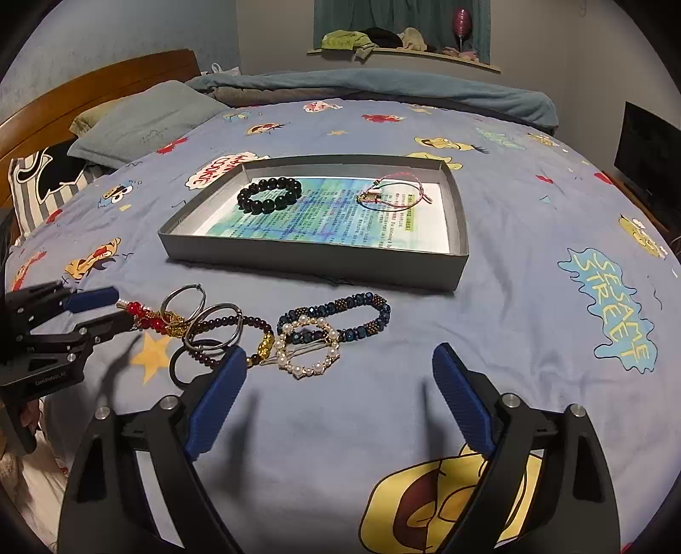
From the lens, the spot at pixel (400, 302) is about 181 millimetres away.
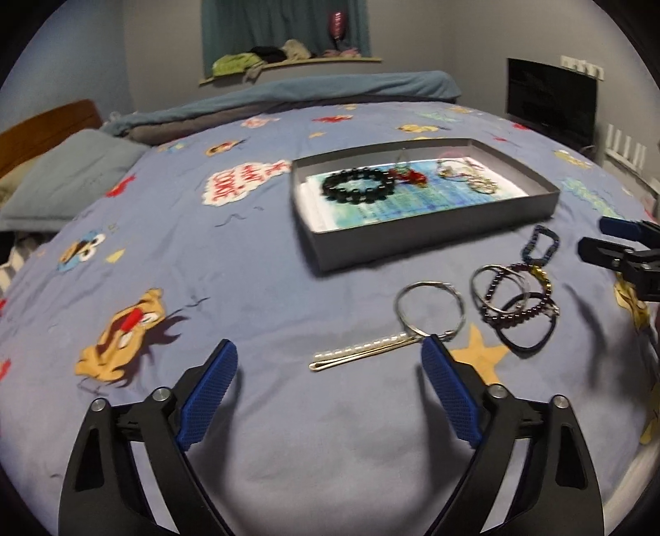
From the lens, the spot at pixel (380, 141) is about 443 millimetres away.
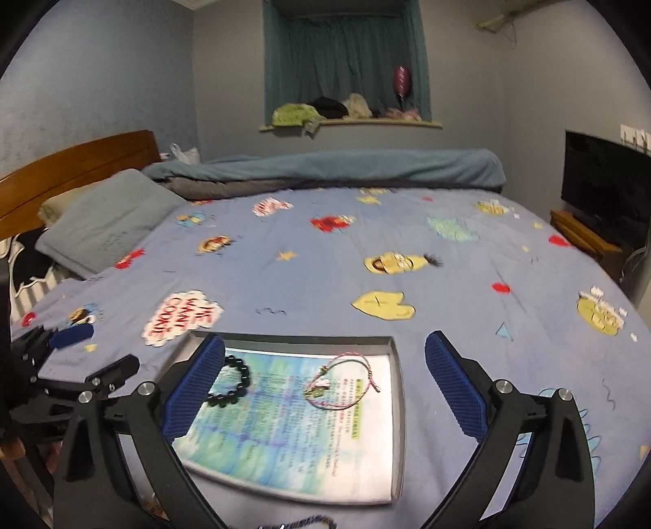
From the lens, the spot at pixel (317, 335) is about 349 millimetres away.
